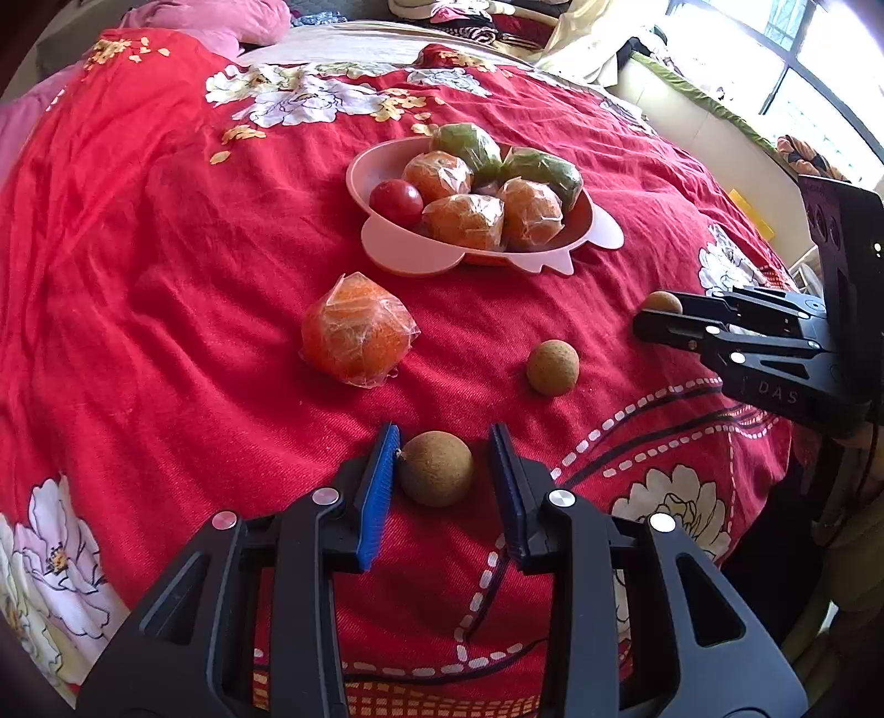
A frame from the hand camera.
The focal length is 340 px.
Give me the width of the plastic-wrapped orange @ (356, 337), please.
4 centimeters.
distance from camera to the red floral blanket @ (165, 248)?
13 centimeters.
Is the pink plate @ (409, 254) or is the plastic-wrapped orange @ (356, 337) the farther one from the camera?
The pink plate.
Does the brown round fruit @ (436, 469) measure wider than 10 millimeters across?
Yes.
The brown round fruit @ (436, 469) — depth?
10 centimeters.
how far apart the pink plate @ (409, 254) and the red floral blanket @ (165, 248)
14 centimeters.
